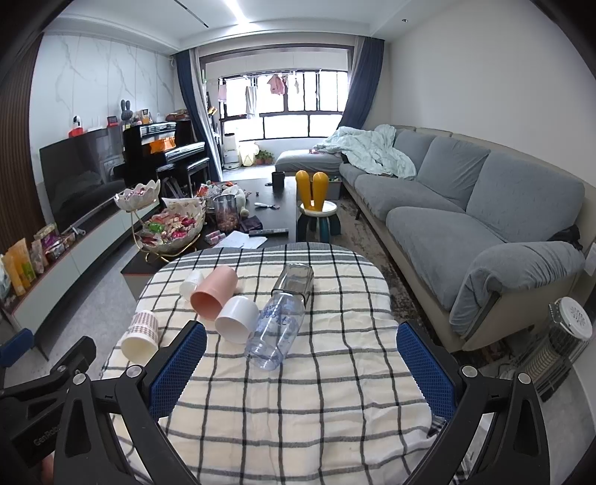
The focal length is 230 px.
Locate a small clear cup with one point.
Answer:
[190, 284]

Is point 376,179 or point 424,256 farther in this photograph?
point 376,179

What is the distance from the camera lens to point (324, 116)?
407.3 cm

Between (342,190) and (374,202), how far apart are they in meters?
1.19

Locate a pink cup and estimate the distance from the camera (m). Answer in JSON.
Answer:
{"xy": [214, 292], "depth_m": 0.389}

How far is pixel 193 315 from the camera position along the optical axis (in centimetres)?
42.3

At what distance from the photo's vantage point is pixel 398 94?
2387mm

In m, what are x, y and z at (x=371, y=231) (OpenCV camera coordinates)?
(0.560, -0.199, 1.769)

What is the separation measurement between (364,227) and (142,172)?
2.35 metres

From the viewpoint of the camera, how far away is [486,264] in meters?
0.44

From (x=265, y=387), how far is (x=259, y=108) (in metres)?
4.81

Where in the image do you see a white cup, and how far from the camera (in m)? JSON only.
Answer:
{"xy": [237, 319], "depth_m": 0.342}

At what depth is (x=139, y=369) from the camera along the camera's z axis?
0.200ft

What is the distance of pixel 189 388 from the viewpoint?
28.7 cm

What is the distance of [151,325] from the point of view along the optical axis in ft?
1.11

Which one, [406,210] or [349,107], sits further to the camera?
[349,107]

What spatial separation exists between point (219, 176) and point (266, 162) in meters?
1.57

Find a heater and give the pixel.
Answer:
(559, 346)

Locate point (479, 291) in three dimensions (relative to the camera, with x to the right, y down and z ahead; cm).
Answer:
(47.0, 9.2, 46.5)

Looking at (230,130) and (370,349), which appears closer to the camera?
(370,349)

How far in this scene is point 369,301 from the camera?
45.3 cm

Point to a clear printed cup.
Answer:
[278, 329]

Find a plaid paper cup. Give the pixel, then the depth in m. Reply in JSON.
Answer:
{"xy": [141, 338], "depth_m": 0.288}
